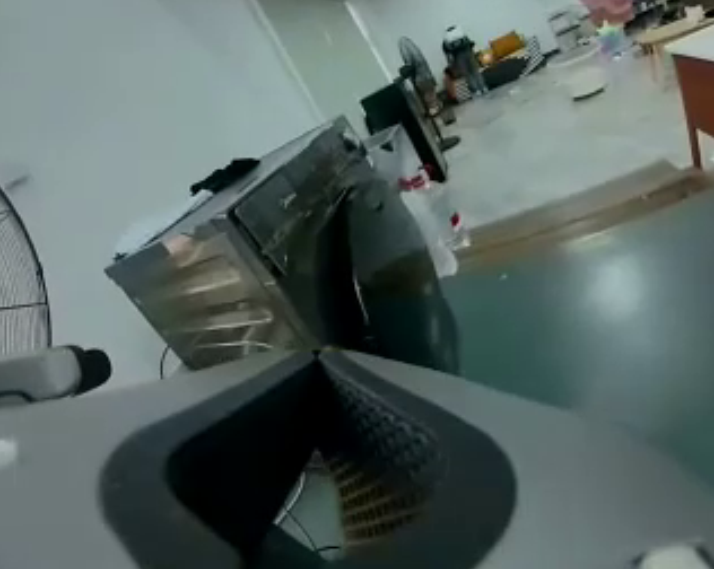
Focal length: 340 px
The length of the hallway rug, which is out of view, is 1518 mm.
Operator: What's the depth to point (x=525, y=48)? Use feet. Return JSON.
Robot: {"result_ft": 15.2}
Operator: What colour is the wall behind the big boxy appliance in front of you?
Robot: The wall is white.
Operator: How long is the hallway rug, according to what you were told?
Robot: The hallway rug is 1518 mm long.
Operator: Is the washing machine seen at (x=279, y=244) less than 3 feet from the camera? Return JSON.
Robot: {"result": true}
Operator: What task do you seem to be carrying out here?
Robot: Possibly doing laundry
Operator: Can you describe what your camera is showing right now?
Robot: A tilted view of a room shows a grey front-loading appliance with its round door open, a fan at the left edge, and assorted items on the floor in the background.
